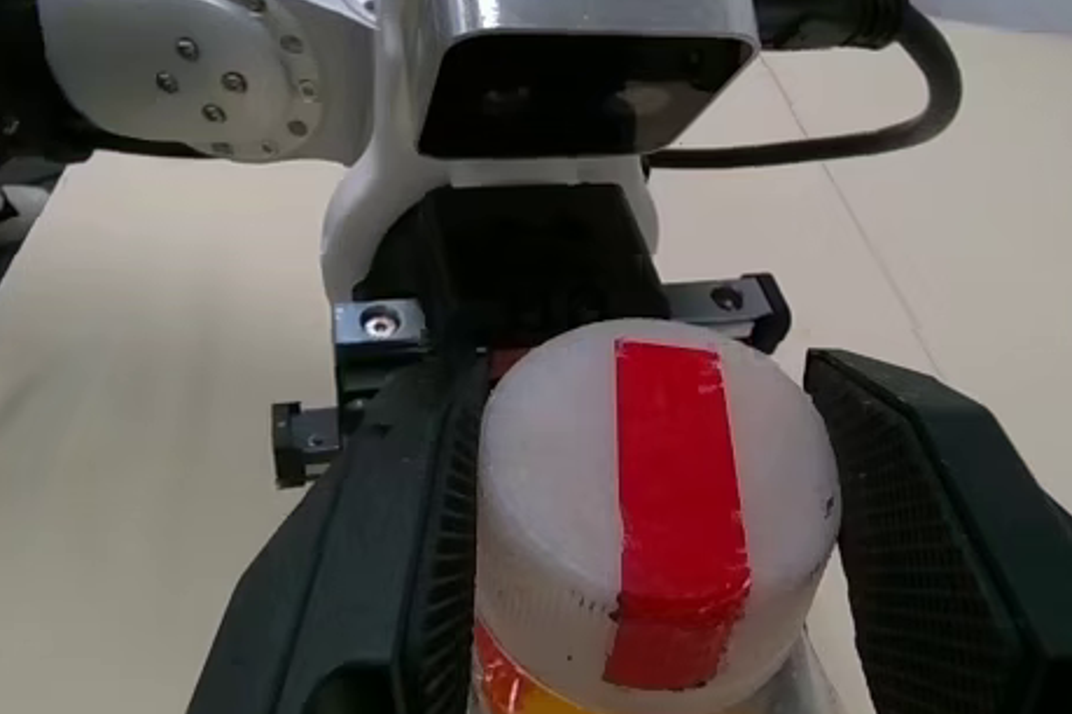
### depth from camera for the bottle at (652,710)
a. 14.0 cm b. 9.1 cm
b. 9.1 cm

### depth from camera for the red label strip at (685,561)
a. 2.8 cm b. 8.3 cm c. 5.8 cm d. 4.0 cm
b. 8.3 cm

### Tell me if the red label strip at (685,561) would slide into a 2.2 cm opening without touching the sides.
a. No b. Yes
b. Yes

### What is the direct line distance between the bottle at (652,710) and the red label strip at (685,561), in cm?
2.0 cm

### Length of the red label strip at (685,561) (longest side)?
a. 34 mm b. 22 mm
a. 34 mm

